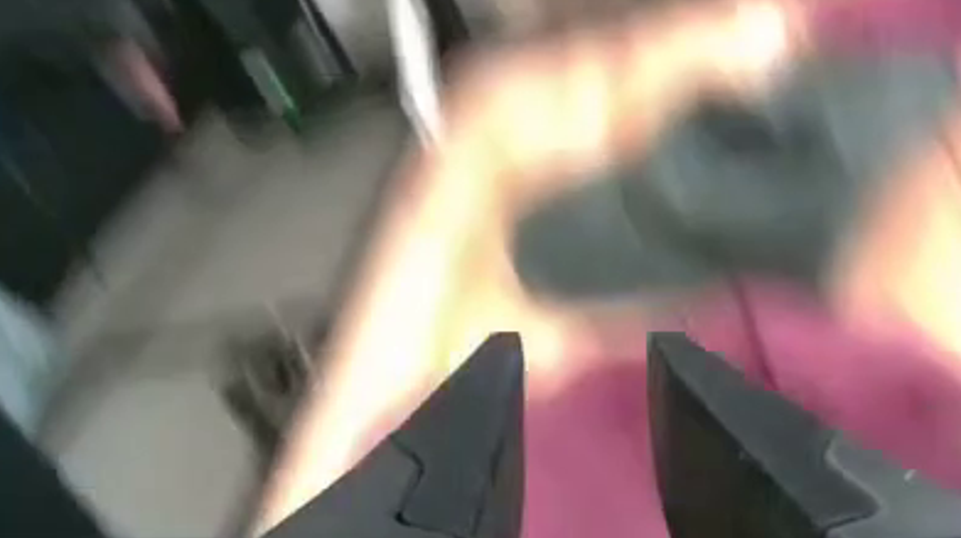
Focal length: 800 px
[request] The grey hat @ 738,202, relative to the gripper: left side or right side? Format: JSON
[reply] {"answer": "right"}
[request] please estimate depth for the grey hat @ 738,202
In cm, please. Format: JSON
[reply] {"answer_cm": 43.4}
